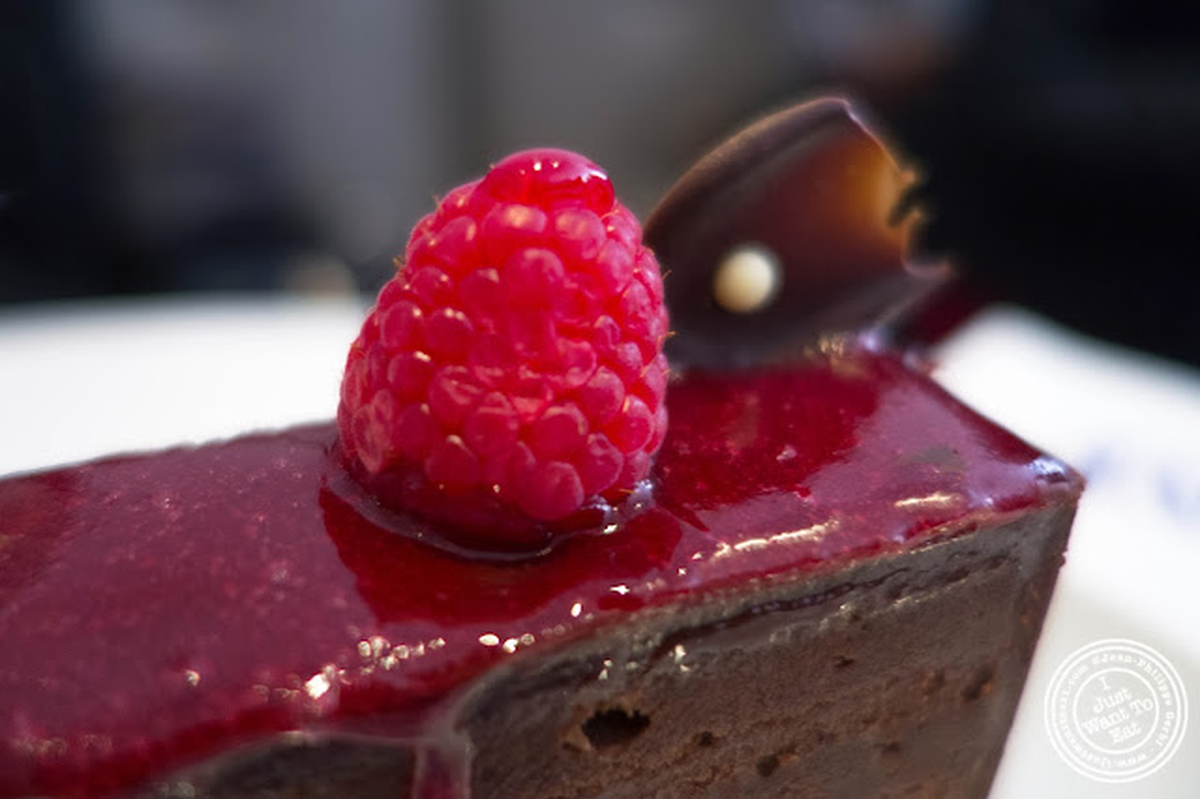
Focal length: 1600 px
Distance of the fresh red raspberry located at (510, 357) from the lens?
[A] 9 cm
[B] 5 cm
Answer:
A
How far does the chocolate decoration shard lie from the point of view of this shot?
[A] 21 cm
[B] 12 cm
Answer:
B
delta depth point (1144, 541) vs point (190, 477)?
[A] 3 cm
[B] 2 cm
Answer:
A
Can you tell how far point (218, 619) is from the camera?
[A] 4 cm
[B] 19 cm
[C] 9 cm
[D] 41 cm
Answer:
C
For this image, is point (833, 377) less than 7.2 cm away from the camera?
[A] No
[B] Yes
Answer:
A
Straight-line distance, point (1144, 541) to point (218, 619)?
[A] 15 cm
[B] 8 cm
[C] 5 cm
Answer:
B
